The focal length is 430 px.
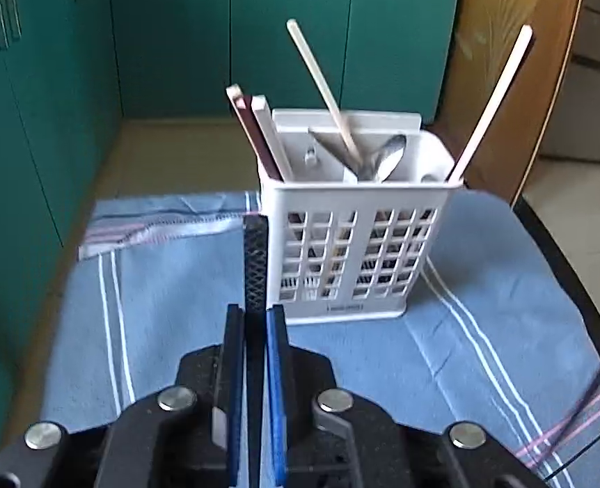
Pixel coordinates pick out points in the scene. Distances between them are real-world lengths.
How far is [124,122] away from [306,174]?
4.768 feet

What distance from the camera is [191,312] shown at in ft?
1.238

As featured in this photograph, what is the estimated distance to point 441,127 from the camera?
5.571ft

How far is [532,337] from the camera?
388 mm

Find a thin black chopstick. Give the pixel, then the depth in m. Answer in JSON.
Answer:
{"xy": [255, 254], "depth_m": 0.113}

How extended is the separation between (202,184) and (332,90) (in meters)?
0.656

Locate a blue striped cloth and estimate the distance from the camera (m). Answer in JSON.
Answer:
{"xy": [462, 358], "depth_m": 0.369}

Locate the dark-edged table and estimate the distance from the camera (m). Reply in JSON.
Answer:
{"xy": [594, 324], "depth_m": 1.065}

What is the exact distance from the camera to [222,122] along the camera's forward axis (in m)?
1.617

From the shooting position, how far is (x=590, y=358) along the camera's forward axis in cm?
37.0

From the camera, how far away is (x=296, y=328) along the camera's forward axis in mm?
385

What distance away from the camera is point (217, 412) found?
7.5 cm

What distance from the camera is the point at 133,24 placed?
1283mm

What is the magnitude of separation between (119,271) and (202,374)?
1.130ft

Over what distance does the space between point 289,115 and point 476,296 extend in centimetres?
26.9

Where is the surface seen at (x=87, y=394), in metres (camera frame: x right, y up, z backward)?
(-0.170, -0.127, -0.304)

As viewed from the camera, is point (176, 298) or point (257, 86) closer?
point (176, 298)

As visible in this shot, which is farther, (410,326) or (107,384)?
(410,326)

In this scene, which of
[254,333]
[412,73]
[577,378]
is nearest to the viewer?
[254,333]

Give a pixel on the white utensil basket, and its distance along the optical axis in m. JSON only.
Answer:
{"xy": [358, 247], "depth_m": 0.325}

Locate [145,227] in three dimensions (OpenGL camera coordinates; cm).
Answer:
(-16.9, 1.7, -44.8)
